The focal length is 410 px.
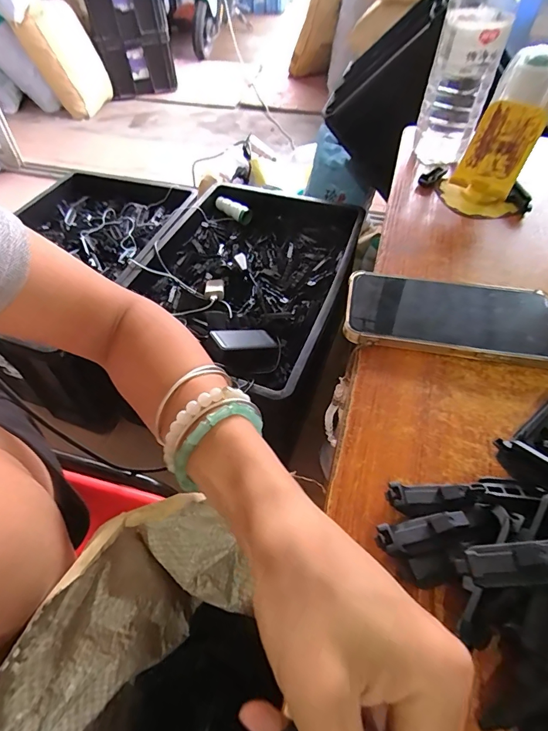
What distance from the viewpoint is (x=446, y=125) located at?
49.1 centimetres

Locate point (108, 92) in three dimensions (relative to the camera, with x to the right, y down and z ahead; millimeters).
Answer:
(-966, -1590, 2214)

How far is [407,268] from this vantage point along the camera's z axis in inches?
16.08

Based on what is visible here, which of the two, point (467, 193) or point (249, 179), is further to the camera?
point (249, 179)

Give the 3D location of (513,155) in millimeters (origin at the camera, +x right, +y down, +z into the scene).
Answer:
(248, -220, 428)

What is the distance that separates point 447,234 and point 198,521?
0.379 meters

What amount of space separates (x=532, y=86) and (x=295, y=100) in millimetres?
2148

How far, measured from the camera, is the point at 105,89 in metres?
2.186

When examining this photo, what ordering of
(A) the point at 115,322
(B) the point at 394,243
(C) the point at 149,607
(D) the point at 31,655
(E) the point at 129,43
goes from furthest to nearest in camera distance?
(E) the point at 129,43 → (B) the point at 394,243 → (C) the point at 149,607 → (A) the point at 115,322 → (D) the point at 31,655

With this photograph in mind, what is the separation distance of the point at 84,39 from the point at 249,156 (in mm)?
1674

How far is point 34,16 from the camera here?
1882 millimetres

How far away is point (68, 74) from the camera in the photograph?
2.008 m

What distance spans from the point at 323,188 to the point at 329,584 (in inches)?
42.68

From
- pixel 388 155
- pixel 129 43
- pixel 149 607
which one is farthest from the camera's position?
pixel 129 43

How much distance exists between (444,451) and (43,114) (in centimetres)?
268.6

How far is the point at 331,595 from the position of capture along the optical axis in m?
0.143

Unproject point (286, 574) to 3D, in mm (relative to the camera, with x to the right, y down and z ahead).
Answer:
(4, 74, 150)

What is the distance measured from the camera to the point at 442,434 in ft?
0.968

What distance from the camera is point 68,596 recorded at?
22.4 cm

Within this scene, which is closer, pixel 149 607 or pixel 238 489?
pixel 238 489

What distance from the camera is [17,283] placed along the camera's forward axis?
21.3cm

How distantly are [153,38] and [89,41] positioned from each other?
1.164 feet
